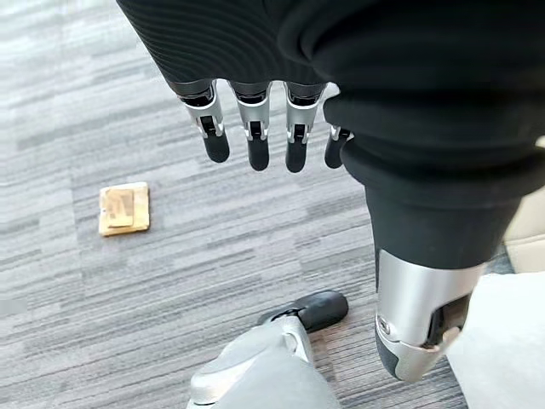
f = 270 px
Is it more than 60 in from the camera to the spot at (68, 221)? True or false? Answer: False.
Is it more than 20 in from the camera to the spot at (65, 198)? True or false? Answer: True.
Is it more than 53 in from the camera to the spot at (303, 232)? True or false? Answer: False.
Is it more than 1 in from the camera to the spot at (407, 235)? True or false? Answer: True.
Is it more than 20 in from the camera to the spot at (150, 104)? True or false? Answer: True.
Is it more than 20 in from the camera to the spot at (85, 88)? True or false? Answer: True.
